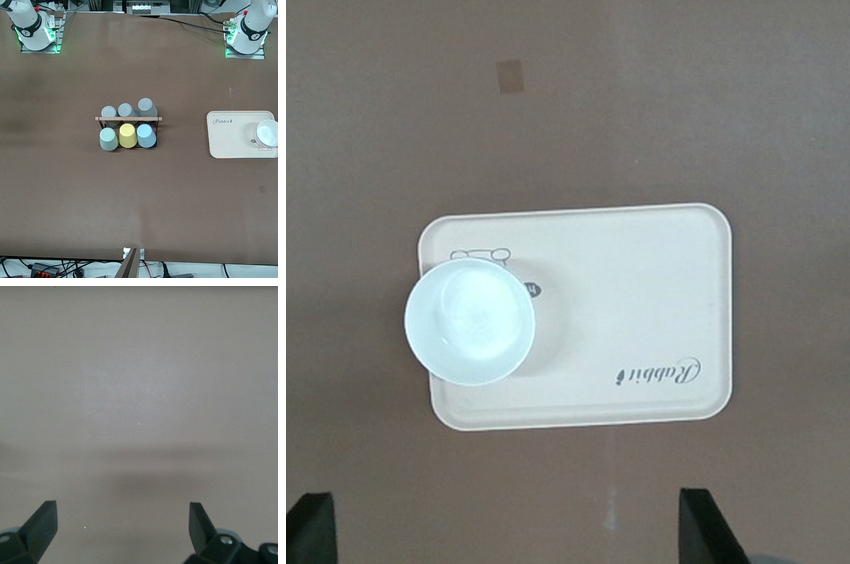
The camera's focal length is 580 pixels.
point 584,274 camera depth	22.8 inches.
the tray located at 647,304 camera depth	23.0 inches.
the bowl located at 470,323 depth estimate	22.3 inches.
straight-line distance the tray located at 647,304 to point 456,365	7.8 inches.
